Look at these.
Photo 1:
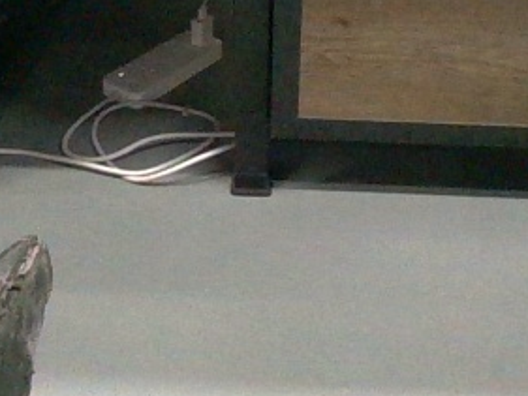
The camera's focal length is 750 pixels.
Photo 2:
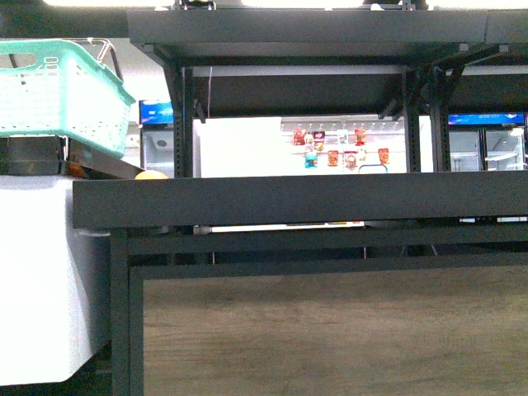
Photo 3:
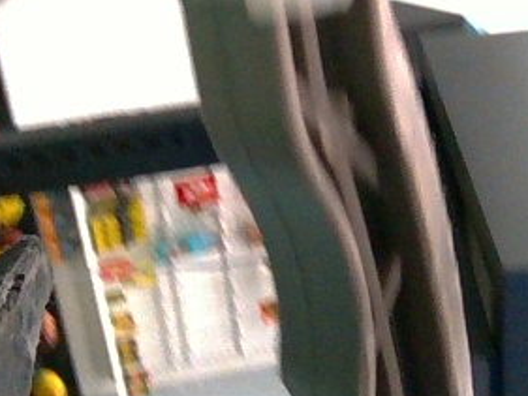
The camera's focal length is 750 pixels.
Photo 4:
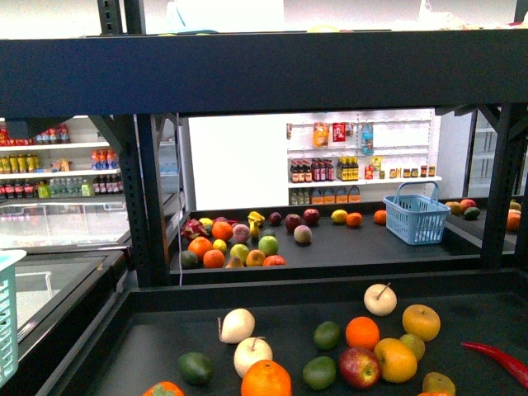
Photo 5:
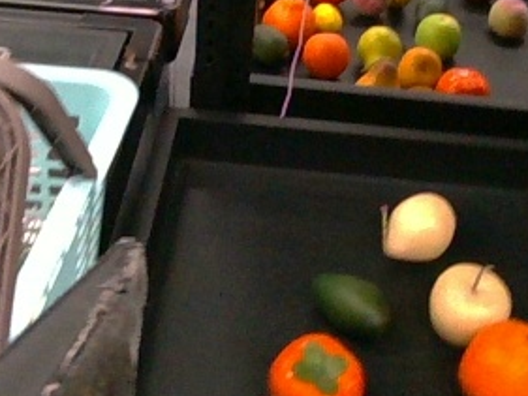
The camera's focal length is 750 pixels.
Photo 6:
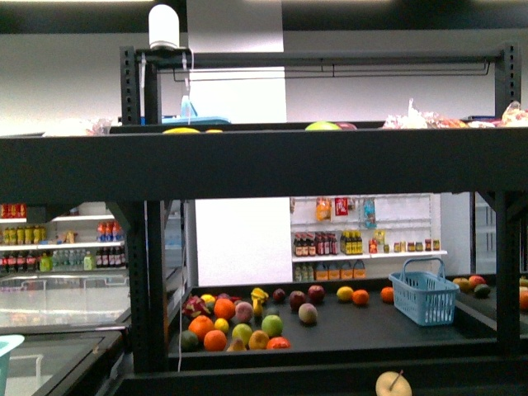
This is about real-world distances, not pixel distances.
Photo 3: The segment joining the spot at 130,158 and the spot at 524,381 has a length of 44 cm.
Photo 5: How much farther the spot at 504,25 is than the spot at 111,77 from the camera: 89 cm.
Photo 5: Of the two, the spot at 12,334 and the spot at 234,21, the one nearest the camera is the spot at 12,334.
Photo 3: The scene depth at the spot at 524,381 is 31 cm.
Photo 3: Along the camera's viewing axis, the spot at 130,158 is 67 cm out.
